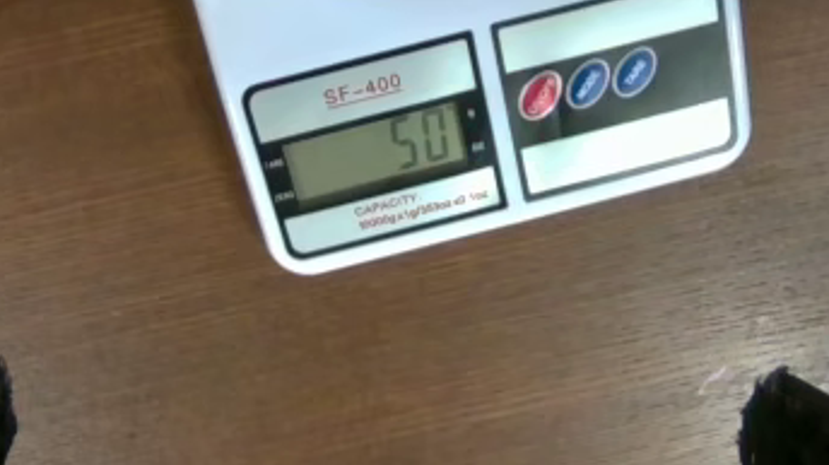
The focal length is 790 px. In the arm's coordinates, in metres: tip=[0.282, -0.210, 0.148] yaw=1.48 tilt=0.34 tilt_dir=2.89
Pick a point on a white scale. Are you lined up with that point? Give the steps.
White scale: pixel (473, 92)
Going straight down, the gripper lands at: (363, 190)
Error right in the picture: about 0.032 m
Error up in the picture: about 0.029 m
Picture right, in the arm's axes = (cos(yaw), sin(yaw)) = (cos(1.48), sin(1.48)) = (0.091, 0.996)
Picture up, in the arm's axes = (-sin(yaw), cos(yaw)) = (-0.996, 0.091)
Move = error right * picture right + error up * picture up = 0.032 * (0.091, 0.996) + 0.029 * (-0.996, 0.091) = (-0.026, 0.035) m
Goal = tip + move = (0.282, -0.210) + (-0.026, 0.035) = (0.256, -0.175) m
Distance to move = sqrt((-0.026)^2 + 0.035^2) = 0.044 m
Lined up (within 0.02 m)? 0.044 >= 0.02, so no
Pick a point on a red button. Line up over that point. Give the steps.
Red button: pixel (543, 92)
Going straight down, the gripper lands at: (363, 190)
Error right in the picture: about 0.053 m
Error up in the picture: about 0.029 m
Picture right, in the arm's axes = (cos(yaw), sin(yaw)) = (cos(1.48), sin(1.48)) = (0.091, 0.996)
Picture up, in the arm's axes = (-sin(yaw), cos(yaw)) = (-0.996, 0.091)
Move = error right * picture right + error up * picture up = 0.053 * (0.091, 0.996) + 0.029 * (-0.996, 0.091) = (-0.024, 0.055) m
Goal = tip + move = (0.282, -0.210) + (-0.024, 0.055) = (0.258, -0.155) m
Distance to move = sqrt((-0.024)^2 + 0.055^2) = 0.060 m
Lined up before the move (within 0.02 m)? 0.060 >= 0.02, so no
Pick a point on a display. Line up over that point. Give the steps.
Display: pixel (403, 145)
Going straight down, the gripper lands at: (363, 190)
Error right in the picture: about 0.012 m
Error up in the picture: about 0.013 m
Picture right, in the arm's axes = (cos(yaw), sin(yaw)) = (cos(1.48), sin(1.48)) = (0.091, 0.996)
Picture up, in the arm's axes = (-sin(yaw), cos(yaw)) = (-0.996, 0.091)
Move = error right * picture right + error up * picture up = 0.012 * (0.091, 0.996) + 0.013 * (-0.996, 0.091) = (-0.012, 0.013) m
Goal = tip + move = (0.282, -0.210) + (-0.012, 0.013) = (0.270, -0.197) m
Distance to move = sqrt((-0.012)^2 + 0.013^2) = 0.018 m
Lined up before the move (within 0.02 m)? 0.018 < 0.02, so yes
